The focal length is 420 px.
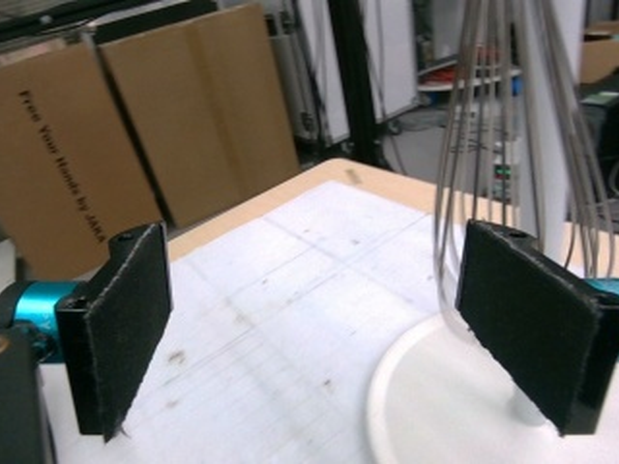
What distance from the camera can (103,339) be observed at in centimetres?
6.9

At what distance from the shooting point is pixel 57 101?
5.394 ft

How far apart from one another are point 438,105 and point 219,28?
1.62m

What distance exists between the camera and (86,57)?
1.66m

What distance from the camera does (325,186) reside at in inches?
26.25

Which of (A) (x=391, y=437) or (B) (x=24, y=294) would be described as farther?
(A) (x=391, y=437)

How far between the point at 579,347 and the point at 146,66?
1999mm

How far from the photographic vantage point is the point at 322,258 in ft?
1.65

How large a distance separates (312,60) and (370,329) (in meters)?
1.24

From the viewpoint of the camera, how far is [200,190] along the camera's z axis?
2.11m

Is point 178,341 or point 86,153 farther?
point 86,153

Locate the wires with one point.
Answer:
(471,95)

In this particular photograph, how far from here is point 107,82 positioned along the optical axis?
1786mm

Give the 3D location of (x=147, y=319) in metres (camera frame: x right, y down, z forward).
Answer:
(-0.034, 0.019, 0.087)

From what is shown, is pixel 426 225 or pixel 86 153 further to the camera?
pixel 86 153

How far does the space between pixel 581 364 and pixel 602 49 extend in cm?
266.1

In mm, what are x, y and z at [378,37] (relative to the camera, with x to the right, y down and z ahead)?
(380, -1091, 2395)

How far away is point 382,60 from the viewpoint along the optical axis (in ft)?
8.19
